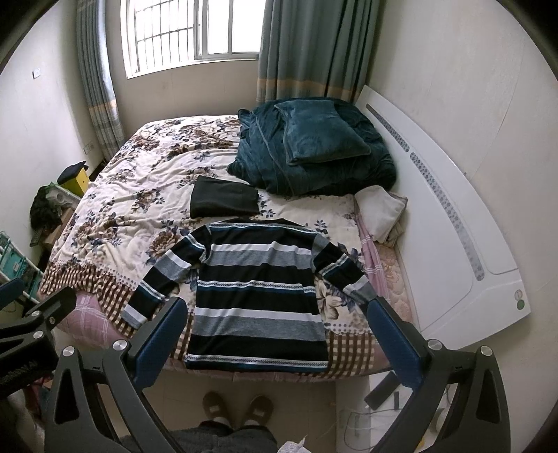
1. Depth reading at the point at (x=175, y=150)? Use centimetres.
123.0 cm
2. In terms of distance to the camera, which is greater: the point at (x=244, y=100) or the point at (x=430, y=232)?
the point at (x=244, y=100)
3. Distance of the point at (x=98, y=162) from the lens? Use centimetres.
180.8 cm
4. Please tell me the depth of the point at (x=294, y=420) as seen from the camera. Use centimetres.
79.2 cm
